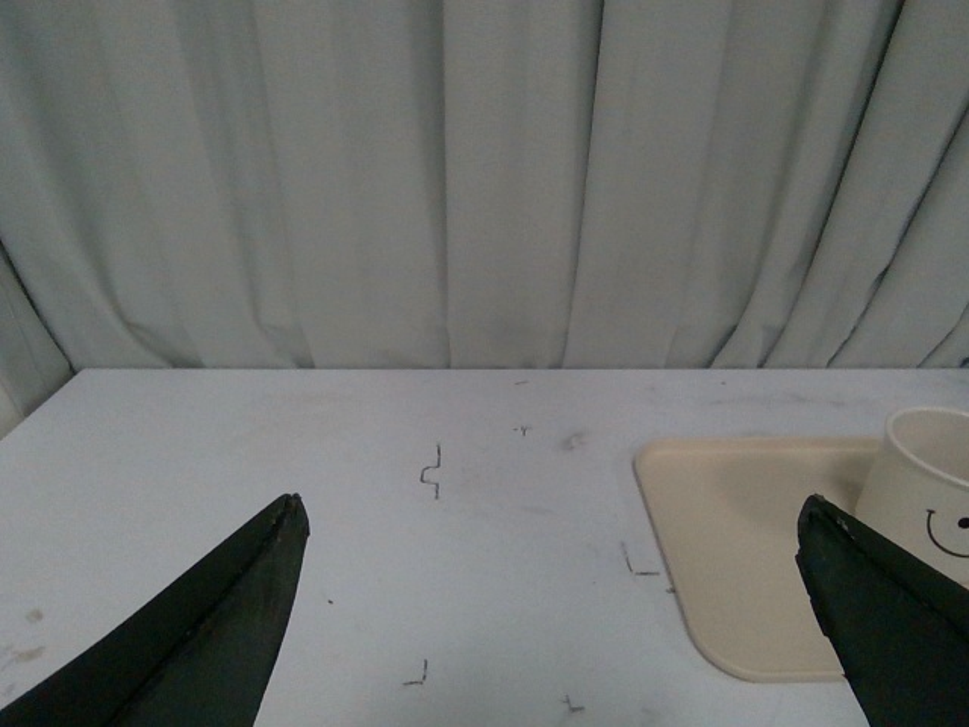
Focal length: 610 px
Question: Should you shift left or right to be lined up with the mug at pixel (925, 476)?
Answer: right

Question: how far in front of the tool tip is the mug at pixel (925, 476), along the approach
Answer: 19.9cm

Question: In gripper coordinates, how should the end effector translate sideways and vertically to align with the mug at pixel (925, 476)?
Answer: right 25.4cm, down 16.2cm

